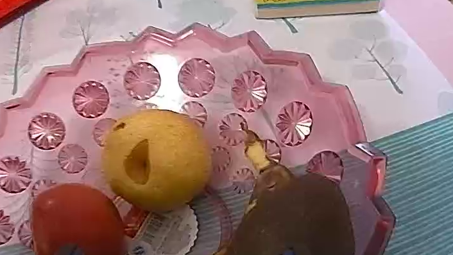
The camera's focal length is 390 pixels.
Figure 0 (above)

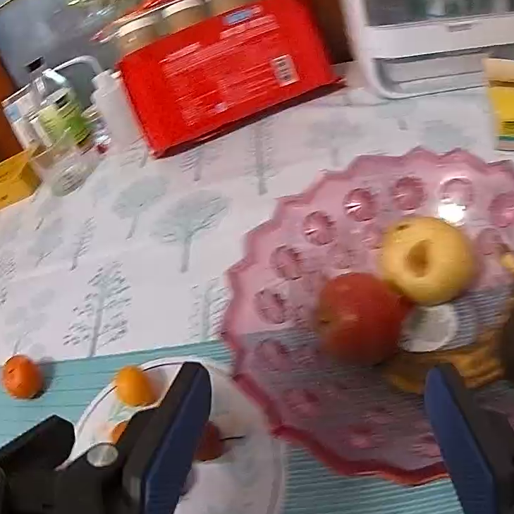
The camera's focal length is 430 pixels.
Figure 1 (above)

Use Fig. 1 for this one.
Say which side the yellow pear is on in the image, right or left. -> Right.
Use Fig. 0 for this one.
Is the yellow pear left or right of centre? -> Left.
